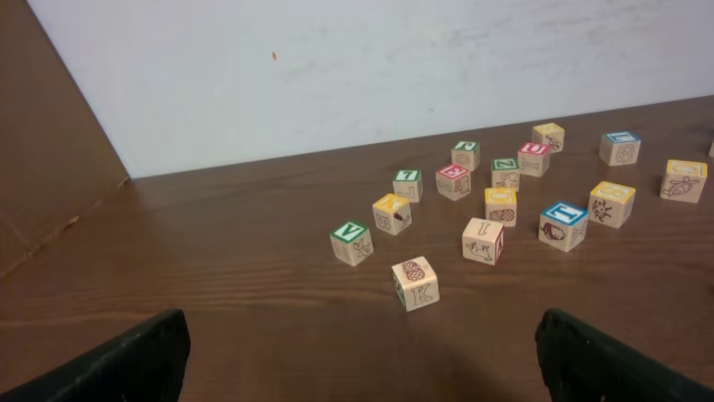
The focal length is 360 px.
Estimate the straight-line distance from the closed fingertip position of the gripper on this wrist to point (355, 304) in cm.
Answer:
23.8

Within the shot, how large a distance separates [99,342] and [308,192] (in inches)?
11.40

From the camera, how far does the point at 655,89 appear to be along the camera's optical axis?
1.798ft

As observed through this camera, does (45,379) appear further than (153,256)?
No

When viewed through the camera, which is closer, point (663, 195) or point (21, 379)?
point (21, 379)

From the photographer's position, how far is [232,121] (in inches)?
24.85

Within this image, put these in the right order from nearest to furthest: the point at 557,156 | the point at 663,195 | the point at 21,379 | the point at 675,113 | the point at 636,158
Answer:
1. the point at 21,379
2. the point at 663,195
3. the point at 636,158
4. the point at 557,156
5. the point at 675,113

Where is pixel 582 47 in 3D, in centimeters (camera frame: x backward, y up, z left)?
(-52.5, 22.5, -32.6)

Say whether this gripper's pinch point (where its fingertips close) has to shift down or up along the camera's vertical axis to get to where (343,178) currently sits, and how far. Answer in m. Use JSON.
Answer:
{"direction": "up", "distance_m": 0.068}

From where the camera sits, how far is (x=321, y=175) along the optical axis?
55.9 centimetres

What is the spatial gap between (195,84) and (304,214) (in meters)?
0.32

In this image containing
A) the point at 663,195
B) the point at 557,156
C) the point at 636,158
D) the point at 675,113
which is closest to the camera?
the point at 663,195

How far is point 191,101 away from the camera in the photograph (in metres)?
0.62

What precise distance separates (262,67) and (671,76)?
62.2cm

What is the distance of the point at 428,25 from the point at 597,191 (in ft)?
1.08

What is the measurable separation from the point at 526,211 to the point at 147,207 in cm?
55.8

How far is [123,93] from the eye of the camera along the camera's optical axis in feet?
2.03

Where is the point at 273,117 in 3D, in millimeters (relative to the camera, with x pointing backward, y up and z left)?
(-621, 143, 147)

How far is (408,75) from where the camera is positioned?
0.56 metres

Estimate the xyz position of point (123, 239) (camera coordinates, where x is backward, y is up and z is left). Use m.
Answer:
(-0.508, -0.054, 0.335)

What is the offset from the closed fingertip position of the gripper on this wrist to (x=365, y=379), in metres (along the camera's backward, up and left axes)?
(-0.168, -0.096, -0.005)

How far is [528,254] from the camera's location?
33.9 centimetres

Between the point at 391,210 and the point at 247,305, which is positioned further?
the point at 391,210

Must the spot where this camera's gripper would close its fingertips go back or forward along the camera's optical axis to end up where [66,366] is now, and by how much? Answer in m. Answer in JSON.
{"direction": "back", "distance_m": 0.030}

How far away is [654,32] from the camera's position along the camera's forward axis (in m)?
0.51

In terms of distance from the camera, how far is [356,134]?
625 millimetres

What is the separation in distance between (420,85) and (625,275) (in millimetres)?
389
